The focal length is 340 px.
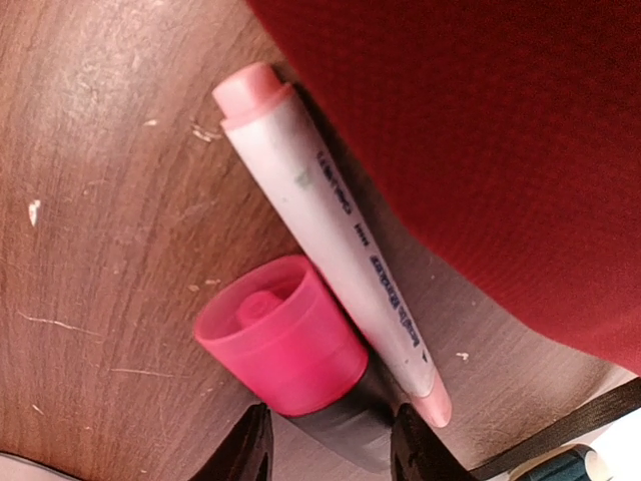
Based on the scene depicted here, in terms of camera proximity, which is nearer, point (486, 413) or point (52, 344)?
point (52, 344)

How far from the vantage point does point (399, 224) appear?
0.235 ft

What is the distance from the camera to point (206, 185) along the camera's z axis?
0.060 metres

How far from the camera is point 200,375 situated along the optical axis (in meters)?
0.085

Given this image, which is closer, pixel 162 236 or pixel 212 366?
pixel 162 236

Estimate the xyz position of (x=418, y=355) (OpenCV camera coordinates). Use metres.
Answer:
(0.023, 0.030, 0.081)

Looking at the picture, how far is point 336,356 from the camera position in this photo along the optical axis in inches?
2.64

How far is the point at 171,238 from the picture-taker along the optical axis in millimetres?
64

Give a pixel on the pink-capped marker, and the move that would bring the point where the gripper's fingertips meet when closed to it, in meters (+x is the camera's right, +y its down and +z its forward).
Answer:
(275, 336), offset (-0.011, -0.037, -0.033)

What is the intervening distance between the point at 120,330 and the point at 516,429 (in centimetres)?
21.0

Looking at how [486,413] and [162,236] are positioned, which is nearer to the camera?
[162,236]

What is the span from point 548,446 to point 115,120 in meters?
0.294

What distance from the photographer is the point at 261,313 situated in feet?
0.198

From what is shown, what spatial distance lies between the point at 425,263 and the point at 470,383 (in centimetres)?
6.9

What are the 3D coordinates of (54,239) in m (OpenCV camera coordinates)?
(-0.059, 0.000, 0.058)

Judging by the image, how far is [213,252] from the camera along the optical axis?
6.7cm

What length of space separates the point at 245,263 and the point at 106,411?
0.081 meters

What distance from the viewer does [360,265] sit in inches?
2.45
